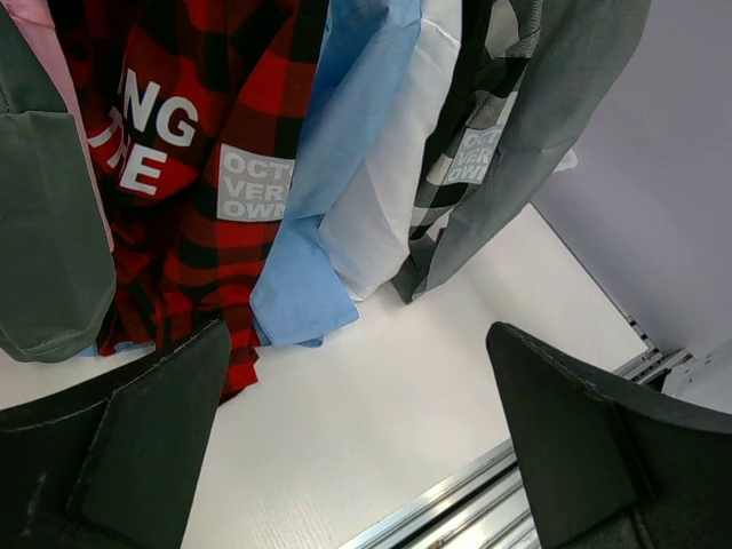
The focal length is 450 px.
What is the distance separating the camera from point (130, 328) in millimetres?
456

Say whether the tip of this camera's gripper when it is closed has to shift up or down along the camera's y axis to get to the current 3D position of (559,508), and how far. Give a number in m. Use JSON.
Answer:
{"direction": "down", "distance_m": 0.032}

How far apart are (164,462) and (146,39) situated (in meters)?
0.295

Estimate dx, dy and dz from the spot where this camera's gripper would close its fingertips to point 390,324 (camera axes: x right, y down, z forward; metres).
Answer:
(0.034, 0.045, 0.476)

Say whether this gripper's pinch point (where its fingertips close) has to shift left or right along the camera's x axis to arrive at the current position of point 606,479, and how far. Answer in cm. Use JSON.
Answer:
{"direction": "right", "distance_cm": 4.5}

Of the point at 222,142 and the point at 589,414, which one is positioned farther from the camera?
the point at 222,142

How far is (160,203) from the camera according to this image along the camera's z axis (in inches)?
14.73

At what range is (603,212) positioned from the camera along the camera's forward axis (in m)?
0.861

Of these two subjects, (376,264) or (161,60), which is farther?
(376,264)

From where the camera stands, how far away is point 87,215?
271 millimetres

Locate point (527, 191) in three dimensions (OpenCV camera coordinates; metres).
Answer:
(0.173, -0.094, 0.480)

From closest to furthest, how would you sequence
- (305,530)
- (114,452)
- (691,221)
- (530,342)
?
(114,452) → (530,342) → (305,530) → (691,221)

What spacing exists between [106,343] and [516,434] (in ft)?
1.494

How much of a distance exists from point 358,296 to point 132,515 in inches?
20.38

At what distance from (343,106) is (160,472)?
0.962 feet

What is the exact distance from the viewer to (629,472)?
0.073m

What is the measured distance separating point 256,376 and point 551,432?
0.461 metres

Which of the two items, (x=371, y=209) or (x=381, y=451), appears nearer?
(x=371, y=209)

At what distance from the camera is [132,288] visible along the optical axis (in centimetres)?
43.9

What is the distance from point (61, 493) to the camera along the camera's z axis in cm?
6.7

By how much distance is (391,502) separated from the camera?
1.625ft

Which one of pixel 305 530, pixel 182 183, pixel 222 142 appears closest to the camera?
pixel 222 142

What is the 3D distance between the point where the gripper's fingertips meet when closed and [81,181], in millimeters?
206

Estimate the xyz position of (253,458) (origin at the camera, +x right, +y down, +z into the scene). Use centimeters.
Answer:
(-12.2, 19.2, 47.4)

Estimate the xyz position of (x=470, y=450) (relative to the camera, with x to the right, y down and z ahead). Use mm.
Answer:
(130, 217, 561)

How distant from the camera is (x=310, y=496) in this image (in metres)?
0.472
